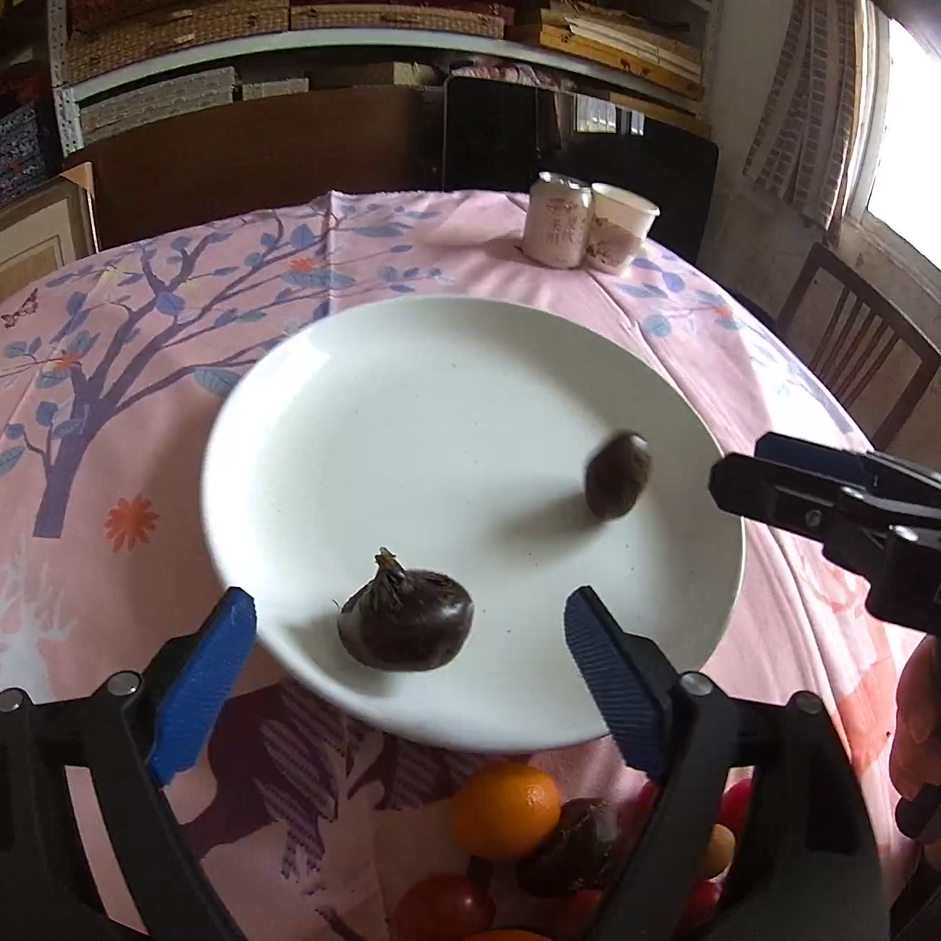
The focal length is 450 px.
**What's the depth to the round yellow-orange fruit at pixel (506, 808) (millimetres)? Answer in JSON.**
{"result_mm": 105}

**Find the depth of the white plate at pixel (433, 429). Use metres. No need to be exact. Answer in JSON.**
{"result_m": 0.23}

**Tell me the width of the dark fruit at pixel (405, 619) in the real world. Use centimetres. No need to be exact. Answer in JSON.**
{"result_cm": 4}

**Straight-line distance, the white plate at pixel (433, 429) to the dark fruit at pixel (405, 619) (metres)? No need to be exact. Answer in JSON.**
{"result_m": 0.12}

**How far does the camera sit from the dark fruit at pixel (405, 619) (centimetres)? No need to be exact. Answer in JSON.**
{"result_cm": 14}

